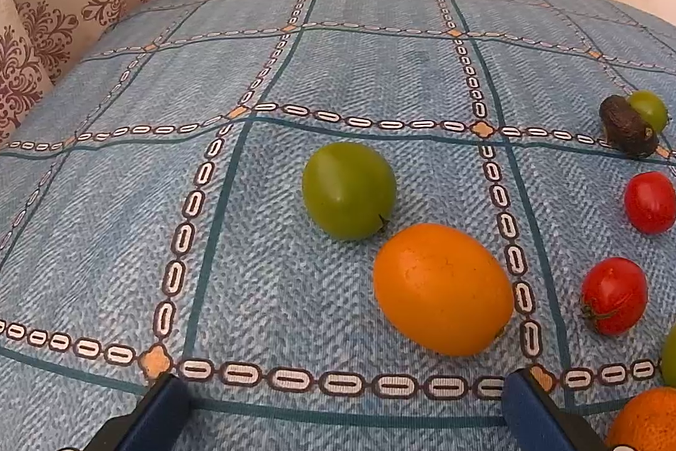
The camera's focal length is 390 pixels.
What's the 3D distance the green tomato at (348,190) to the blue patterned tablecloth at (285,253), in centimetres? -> ~3.5 centimetres.
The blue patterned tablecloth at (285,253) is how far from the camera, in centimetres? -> ~14.0 centimetres.
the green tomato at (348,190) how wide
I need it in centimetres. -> ~3.2 centimetres.
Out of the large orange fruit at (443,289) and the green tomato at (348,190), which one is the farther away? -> The green tomato.
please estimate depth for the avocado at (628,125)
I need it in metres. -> ~0.153 metres.
